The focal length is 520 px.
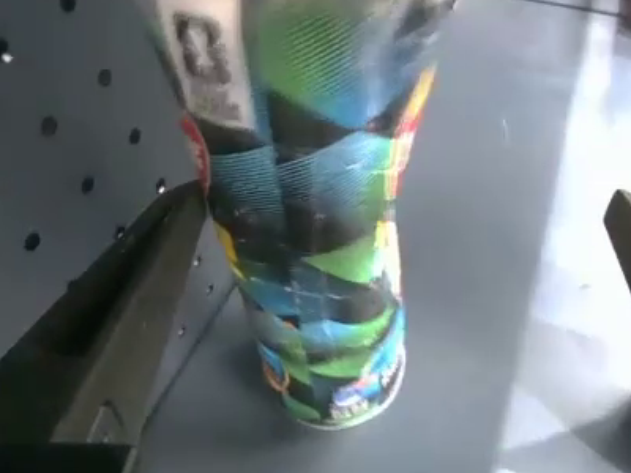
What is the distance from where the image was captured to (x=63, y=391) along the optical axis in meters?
0.074

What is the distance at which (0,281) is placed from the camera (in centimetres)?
15.6

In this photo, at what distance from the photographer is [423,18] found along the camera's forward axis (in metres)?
0.083

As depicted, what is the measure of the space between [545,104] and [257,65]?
339 mm

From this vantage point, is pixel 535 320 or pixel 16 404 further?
pixel 535 320

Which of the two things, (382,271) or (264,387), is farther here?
(264,387)

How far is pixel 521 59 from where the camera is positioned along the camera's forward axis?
0.395 m

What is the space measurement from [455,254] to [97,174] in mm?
183

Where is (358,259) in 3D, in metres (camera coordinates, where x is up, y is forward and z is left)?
(-0.006, 0.131, -0.011)

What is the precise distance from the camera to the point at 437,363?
0.788 feet

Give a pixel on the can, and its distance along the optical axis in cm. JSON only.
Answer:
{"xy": [317, 259], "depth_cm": 12.7}

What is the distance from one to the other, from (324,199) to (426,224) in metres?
0.193

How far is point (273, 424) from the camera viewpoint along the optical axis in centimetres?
22.8

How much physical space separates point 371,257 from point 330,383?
2.83 inches

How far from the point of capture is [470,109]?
35.7 cm

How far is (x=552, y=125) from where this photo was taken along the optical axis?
34.8 centimetres

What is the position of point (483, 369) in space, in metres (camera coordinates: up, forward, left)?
(-0.063, 0.237, -0.080)

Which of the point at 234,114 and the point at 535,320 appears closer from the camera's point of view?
the point at 234,114
